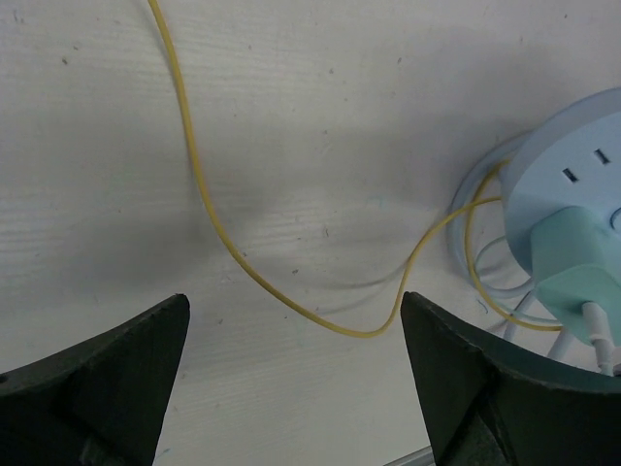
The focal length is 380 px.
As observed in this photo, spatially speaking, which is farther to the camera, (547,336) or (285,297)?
(547,336)

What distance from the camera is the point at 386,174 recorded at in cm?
23.0

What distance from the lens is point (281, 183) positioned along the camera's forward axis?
20.1 centimetres

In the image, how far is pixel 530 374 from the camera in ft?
0.235

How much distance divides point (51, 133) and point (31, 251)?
2.00 inches

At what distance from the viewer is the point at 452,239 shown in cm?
27.3

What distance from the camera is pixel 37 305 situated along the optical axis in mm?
166

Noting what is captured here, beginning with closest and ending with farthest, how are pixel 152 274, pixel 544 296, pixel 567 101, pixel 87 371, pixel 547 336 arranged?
pixel 87 371 < pixel 544 296 < pixel 152 274 < pixel 567 101 < pixel 547 336

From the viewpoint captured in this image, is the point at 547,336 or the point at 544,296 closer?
the point at 544,296

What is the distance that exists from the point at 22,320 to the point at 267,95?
151mm

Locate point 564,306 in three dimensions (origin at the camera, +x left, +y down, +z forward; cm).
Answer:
(-10.3, 2.9, 15.5)

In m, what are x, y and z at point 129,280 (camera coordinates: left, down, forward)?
(0.090, 0.021, 0.180)

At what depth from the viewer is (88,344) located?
0.311 ft

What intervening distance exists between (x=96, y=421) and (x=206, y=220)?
0.382ft

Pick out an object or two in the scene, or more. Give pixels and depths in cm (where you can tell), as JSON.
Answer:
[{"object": "teal plug", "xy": [568, 267], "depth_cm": 14.7}, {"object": "yellow cable", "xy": [210, 209]}]

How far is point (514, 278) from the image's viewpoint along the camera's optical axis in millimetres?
321

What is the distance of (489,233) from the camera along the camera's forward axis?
28.9 cm

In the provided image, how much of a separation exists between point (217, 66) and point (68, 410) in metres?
0.148
